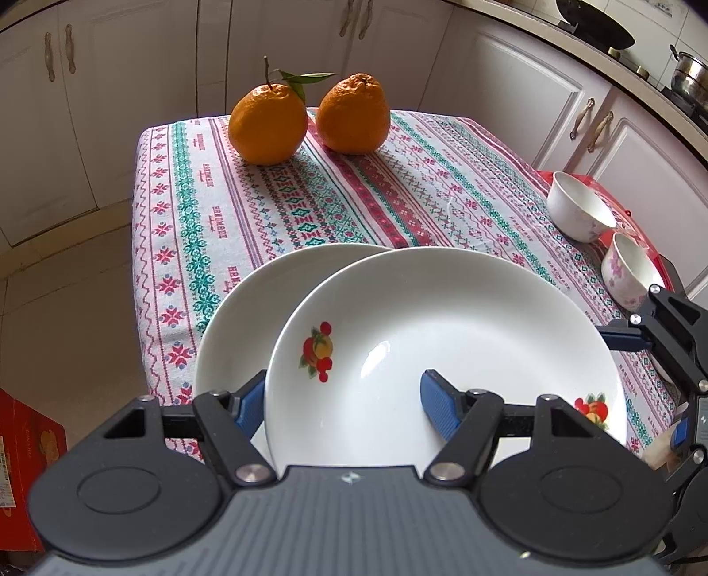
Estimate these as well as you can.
The desk at (275,213) lies at a distance from point (515,398) of about 22.6 centimetres.
Point (317,164) lies at a distance from the top plate at (443,346) of about 24.2 centimetres.
Point (384,307) lies at a distance from point (121,69) of about 90.7 centimetres.
Point (502,110) lies at a distance from point (466,437) of about 110.4 centimetres.
Looking at the top plate at (443,346) and the desk at (275,213), the one further back is the desk.
As for point (121,69) and point (509,218), the farther away is point (121,69).
Of the two, point (384,307) and point (502,110), the one nearest the camera is point (384,307).
Point (466,437) sits 7.4 centimetres from the camera.
